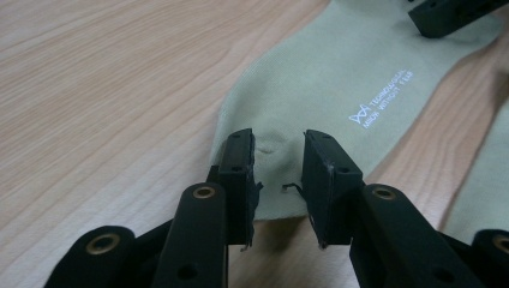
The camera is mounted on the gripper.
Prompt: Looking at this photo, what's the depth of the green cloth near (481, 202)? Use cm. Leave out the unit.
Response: 10.6

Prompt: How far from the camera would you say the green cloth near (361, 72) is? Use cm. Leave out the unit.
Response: 13.3

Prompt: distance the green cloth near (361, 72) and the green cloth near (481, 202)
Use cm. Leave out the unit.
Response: 7.7

